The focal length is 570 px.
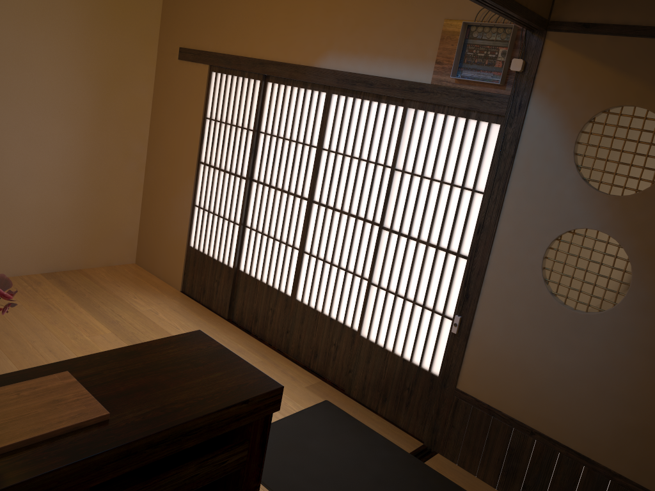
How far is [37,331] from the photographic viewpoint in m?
3.96

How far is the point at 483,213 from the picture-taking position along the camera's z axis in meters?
3.12

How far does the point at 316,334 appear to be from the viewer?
4.09 metres

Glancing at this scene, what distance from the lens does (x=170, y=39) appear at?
501cm

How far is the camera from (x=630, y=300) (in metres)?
2.66

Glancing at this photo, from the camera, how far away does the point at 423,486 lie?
10.1ft

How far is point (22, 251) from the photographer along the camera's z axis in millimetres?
4783

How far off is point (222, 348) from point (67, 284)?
327 cm

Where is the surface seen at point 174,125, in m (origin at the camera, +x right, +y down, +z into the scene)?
(-1.36, -0.92, 5.04)

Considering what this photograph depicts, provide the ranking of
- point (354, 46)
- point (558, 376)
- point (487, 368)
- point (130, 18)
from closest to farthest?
point (558, 376), point (487, 368), point (354, 46), point (130, 18)

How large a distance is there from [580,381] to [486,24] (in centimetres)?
191

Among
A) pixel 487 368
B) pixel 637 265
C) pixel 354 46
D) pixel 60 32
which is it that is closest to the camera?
pixel 637 265

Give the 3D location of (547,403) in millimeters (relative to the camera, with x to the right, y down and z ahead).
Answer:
(1142, 908, 2948)

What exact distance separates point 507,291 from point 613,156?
2217 mm

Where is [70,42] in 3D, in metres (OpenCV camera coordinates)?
(-2.08, -1.51, 4.58)

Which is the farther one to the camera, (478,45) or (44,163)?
(44,163)

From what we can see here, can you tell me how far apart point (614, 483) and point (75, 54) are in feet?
15.6

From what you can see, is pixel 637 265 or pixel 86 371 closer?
pixel 86 371

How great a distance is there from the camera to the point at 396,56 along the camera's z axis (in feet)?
11.3

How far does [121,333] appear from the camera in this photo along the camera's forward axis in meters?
4.15

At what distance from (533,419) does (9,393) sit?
8.19 ft

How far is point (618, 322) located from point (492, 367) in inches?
28.5

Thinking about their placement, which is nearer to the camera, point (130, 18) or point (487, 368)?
point (487, 368)
